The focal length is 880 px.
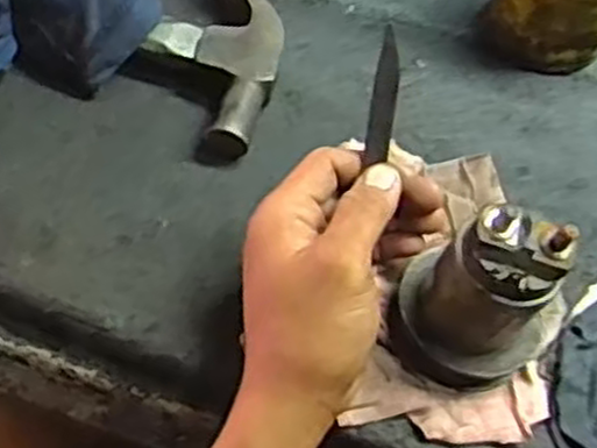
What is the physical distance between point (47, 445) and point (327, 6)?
47.6 cm

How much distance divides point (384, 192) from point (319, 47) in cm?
19.3

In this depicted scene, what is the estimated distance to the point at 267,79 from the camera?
0.53 meters

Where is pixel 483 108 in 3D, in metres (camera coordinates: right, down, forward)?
(0.113, -0.072, 0.569)

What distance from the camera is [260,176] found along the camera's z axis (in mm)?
533

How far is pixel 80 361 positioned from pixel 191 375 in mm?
65

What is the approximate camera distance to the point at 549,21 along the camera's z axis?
1.840ft

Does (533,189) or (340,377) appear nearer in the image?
(340,377)

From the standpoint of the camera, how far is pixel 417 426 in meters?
0.45

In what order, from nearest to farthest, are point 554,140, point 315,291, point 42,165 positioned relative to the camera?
point 315,291, point 42,165, point 554,140

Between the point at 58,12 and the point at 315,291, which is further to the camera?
the point at 58,12

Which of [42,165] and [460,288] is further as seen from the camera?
[42,165]

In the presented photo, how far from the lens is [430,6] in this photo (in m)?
0.61

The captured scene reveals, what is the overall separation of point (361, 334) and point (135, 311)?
0.13 meters

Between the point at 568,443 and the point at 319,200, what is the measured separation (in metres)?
0.17

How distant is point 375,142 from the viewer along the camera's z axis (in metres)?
0.44

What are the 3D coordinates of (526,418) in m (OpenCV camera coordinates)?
(0.110, 0.095, 0.455)

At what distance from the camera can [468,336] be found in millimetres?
436

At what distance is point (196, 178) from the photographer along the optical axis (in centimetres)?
52.3

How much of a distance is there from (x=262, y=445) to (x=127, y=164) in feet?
0.68

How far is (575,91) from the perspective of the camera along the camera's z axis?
23.24 inches

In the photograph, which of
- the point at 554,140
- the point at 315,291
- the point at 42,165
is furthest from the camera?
the point at 554,140

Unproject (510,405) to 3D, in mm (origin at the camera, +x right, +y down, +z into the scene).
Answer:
(102, 90, 458)
